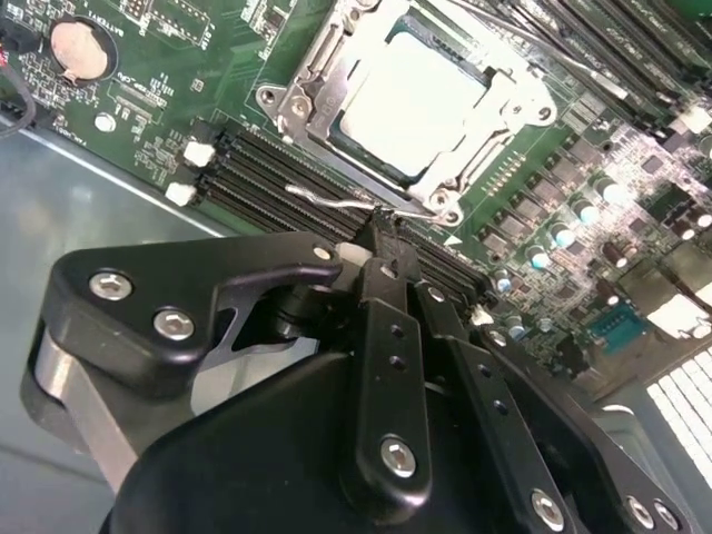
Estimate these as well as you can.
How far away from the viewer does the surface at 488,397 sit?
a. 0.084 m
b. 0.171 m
a

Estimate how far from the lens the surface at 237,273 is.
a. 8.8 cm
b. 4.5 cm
a

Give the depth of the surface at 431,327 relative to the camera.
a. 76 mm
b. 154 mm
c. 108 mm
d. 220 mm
c

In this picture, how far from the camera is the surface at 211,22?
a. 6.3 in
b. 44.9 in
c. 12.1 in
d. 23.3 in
a

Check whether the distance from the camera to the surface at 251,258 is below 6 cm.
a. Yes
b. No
b

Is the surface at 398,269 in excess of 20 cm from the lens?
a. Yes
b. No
b

